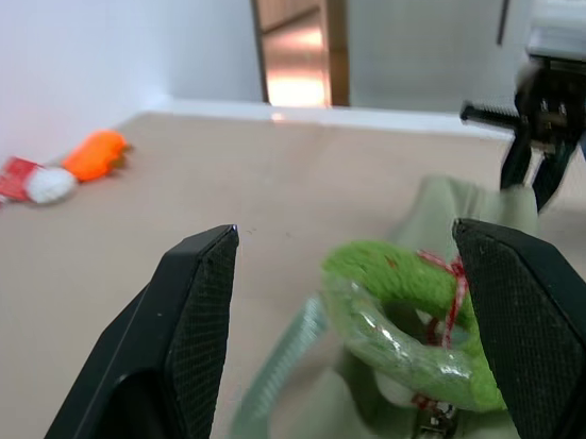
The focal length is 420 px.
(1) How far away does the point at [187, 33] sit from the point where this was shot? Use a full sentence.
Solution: The distance between the lens and the point at [187, 33] is 89.8 cm.
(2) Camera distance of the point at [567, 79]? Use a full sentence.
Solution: By my estimate, the point at [567, 79] is 23.1 cm from the camera.
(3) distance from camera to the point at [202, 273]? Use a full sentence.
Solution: The distance between the lens and the point at [202, 273] is 7.7 cm.
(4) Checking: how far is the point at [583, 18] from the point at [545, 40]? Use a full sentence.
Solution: Between the point at [583, 18] and the point at [545, 40], the distance is 1.9 cm.
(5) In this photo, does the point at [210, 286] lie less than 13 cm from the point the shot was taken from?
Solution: yep
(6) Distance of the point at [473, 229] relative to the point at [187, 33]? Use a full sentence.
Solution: The real-world distance between the point at [187, 33] and the point at [473, 229] is approximately 93.8 cm.
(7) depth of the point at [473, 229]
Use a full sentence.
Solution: Measured from the camera, the point at [473, 229] is 9.2 cm away.
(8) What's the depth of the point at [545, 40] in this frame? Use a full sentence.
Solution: The range from the camera to the point at [545, 40] is 21.6 cm.
